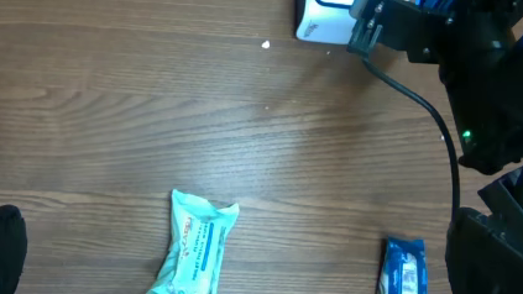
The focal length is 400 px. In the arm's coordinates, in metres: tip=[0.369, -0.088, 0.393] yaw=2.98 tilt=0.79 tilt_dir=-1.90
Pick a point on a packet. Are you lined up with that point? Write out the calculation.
Packet: at (187, 282)
Where the gripper would land if lowered vertically: (172, 221)
Offset right in the image ~ 0.019 m
Offset up in the image ~ -0.061 m
Image right, in the arm's axes = (cos(yaw), sin(yaw)) = (cos(2.98), sin(2.98)) = (-0.987, 0.161)
Image up, in the arm's axes = (-sin(yaw), cos(yaw)) = (-0.161, -0.987)
Move = offset right * image right + offset up * image up = 0.019 * (-0.987, 0.161) + (-0.061) * (-0.161, -0.987) = (-0.009, 0.063) m
Target = tip + move = (0.369, -0.088) + (-0.009, 0.063) = (0.360, -0.025) m
Length of the move = sqrt((-0.009)**2 + 0.063**2) = 0.064 m
Lined up (within 0.02 m)? 0.064 >= 0.02, so no
